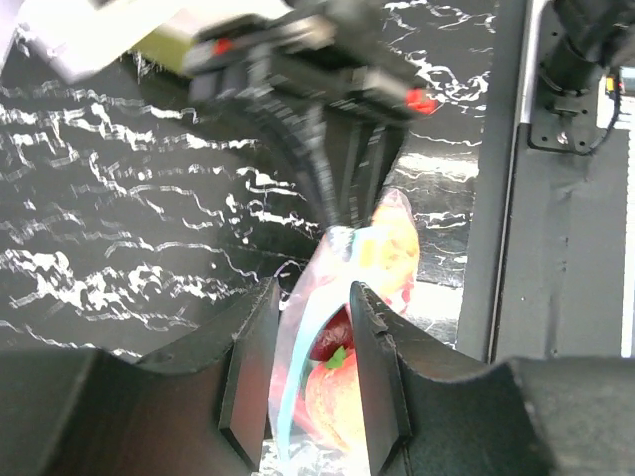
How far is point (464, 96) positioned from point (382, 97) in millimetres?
364

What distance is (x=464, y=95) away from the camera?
0.479 metres

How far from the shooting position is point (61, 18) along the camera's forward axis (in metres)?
0.111

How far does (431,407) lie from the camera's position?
54 millimetres

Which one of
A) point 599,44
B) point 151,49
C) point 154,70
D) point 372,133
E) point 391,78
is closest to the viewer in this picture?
point 391,78

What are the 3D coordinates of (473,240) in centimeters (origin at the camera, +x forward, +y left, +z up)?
(44.2, -17.8, -0.3)

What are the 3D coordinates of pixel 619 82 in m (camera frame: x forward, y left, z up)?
(0.453, -0.354, 0.182)

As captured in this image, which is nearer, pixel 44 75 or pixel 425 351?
pixel 425 351

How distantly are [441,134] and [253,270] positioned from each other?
0.280 metres

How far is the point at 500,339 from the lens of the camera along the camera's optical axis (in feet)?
1.341

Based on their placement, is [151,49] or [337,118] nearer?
[337,118]

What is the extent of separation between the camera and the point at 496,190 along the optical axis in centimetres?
45.5

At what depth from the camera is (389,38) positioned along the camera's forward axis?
20.14 inches

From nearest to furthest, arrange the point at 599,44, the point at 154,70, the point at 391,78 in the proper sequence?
1. the point at 391,78
2. the point at 599,44
3. the point at 154,70

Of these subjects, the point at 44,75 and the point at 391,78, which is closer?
the point at 391,78

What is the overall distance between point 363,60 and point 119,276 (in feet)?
1.441

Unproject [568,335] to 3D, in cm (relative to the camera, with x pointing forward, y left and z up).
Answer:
(39.9, -26.1, -10.1)

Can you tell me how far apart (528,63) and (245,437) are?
0.537 m

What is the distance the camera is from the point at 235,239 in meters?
0.476

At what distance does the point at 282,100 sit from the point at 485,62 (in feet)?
1.439

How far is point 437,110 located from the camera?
47.9 cm

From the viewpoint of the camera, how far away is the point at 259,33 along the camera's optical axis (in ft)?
0.466

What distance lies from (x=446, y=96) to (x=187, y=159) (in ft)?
1.113
